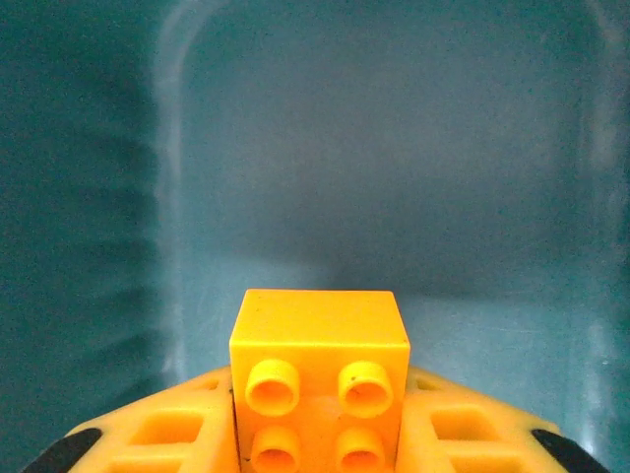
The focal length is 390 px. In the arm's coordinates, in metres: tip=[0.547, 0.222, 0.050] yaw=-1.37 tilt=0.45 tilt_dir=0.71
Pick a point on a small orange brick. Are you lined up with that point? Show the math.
Small orange brick: at (320, 379)
Where the gripper would land: (317, 387)
Offset right in the image ≈ 0.005 m
Offset up in the image ≈ 0.011 m
Image right, in the arm's axes = (cos(yaw), sin(yaw)) = (cos(-1.37), sin(-1.37)) = (0.199, -0.980)
Image up, in the arm's axes = (-sin(yaw), cos(yaw)) = (0.980, 0.199)
Move = offset right × image right + offset up × image up = 0.005 × (0.199, -0.980) + 0.011 × (0.980, 0.199) = (0.012, -0.003) m
Goal = tip + move = (0.547, 0.222) + (0.012, -0.003) = (0.559, 0.219) m
Length of the move = √(0.012² + (-0.003)²) = 0.012 m
Lined up (within 0.02 m)? 0.012 < 0.02, so yes
